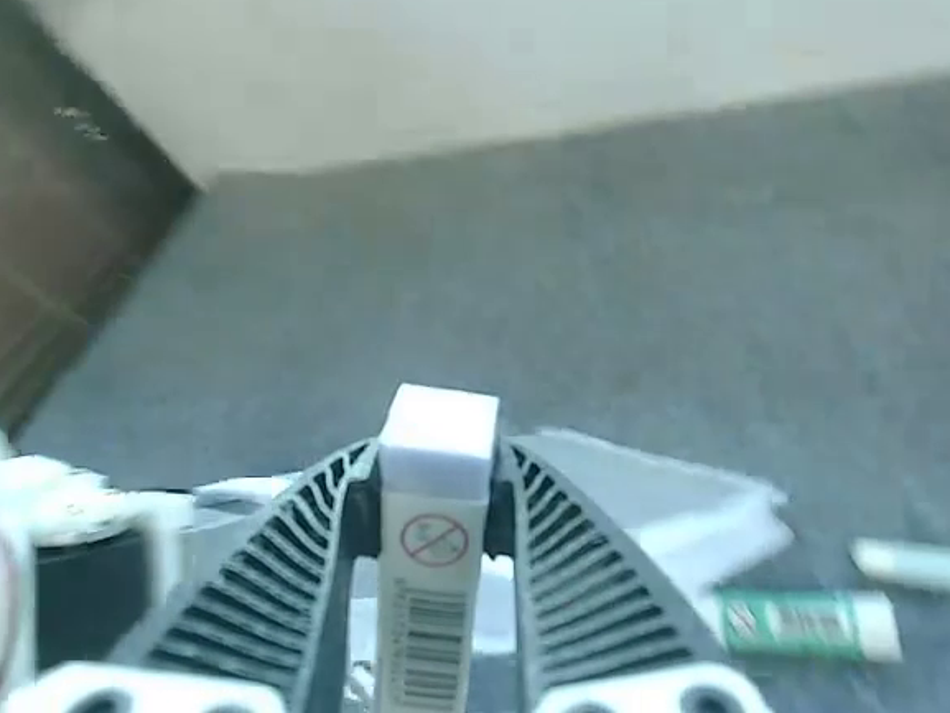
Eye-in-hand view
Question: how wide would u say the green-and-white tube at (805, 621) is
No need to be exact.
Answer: 3 cm

